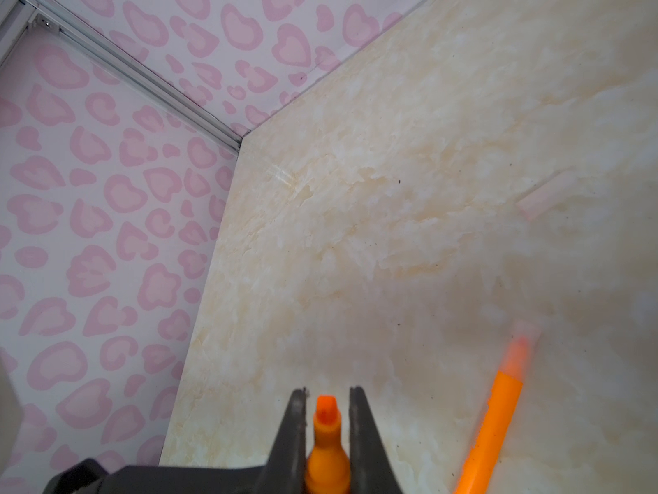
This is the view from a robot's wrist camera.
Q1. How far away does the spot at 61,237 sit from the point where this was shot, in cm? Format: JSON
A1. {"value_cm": 46.8}

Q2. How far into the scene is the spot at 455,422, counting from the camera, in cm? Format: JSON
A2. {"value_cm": 20.3}

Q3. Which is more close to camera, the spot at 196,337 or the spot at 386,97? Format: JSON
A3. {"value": "spot at 386,97"}

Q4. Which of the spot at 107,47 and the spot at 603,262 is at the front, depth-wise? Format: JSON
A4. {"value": "spot at 603,262"}

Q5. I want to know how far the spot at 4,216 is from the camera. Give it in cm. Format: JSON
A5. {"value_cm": 42.3}

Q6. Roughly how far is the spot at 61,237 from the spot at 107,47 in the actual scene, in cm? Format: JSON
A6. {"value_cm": 34.9}

